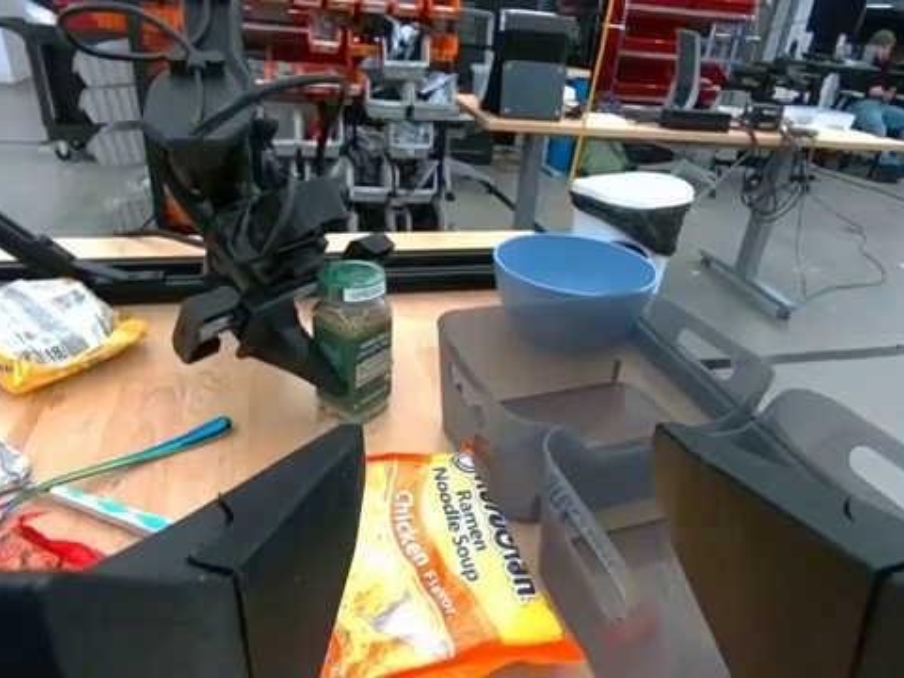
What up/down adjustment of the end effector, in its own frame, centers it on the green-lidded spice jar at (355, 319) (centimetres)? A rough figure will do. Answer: 7 cm down
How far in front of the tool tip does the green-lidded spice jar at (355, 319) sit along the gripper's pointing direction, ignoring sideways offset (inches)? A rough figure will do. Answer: 11 in
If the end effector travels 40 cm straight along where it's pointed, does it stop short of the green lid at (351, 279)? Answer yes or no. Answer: no
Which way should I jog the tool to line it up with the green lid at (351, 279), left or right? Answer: left
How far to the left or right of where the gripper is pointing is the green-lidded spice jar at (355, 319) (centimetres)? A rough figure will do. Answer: 7 cm to the left
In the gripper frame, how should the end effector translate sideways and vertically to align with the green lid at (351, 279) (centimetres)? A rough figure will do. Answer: 7 cm to the left; 5 cm down
